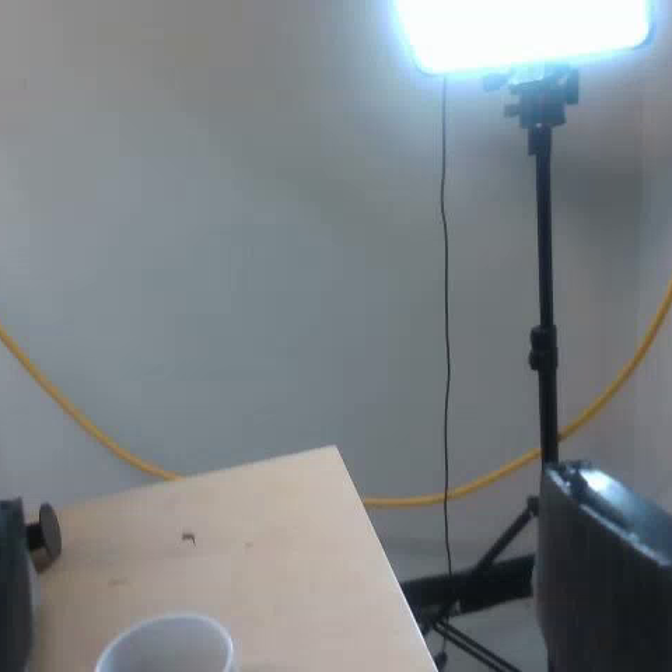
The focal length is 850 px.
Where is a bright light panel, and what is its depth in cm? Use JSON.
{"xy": [521, 31], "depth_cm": 89.5}
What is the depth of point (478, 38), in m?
0.911
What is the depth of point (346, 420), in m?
1.410
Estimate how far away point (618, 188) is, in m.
1.362
